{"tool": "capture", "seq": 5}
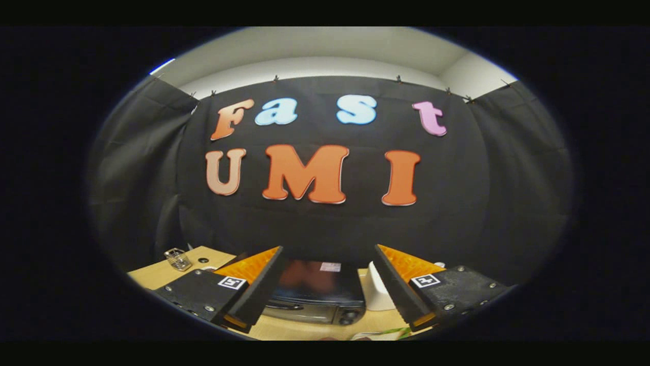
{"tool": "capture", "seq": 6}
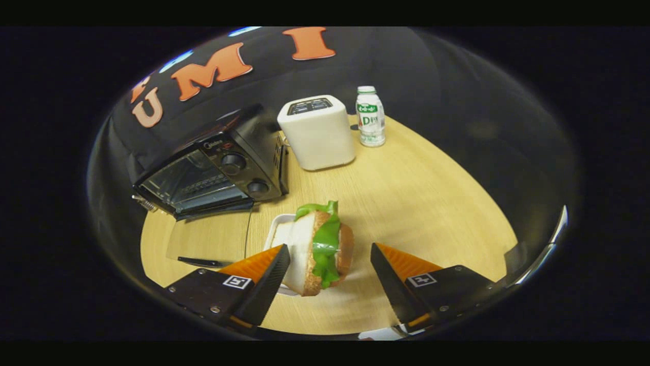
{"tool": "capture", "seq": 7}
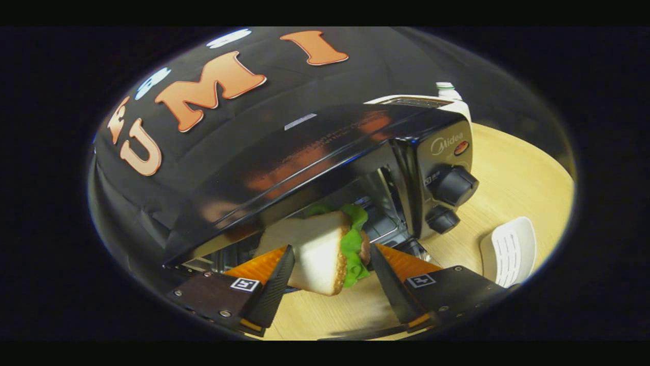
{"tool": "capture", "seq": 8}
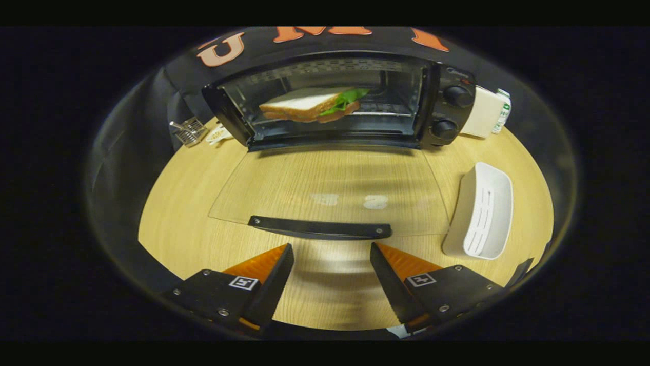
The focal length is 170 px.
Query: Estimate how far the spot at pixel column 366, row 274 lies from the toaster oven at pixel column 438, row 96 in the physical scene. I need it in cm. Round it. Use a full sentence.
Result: Between the toaster oven at pixel column 438, row 96 and the spot at pixel column 366, row 274, the distance is 24 cm.
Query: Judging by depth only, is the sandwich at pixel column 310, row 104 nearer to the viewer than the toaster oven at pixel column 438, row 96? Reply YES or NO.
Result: NO
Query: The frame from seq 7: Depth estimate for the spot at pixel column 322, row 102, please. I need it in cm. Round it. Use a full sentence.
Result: The photo places the spot at pixel column 322, row 102 at a depth of 46 cm.
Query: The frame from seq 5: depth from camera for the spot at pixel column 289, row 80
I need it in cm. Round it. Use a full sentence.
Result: The distance from the camera to the spot at pixel column 289, row 80 is 74 cm.
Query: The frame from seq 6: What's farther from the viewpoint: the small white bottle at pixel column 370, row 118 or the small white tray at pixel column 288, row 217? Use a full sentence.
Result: Comparing the small white bottle at pixel column 370, row 118 with the small white tray at pixel column 288, row 217, the object at greater depth is the small white bottle.
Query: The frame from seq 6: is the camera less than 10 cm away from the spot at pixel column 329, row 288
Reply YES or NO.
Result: NO
